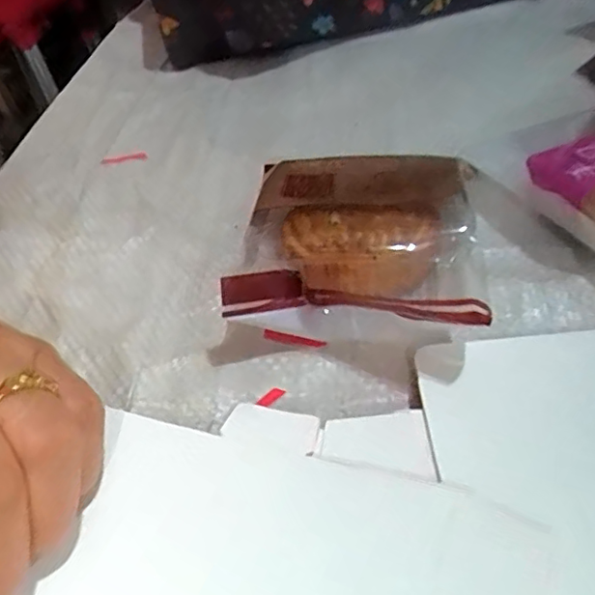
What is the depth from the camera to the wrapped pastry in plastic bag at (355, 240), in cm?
25.0
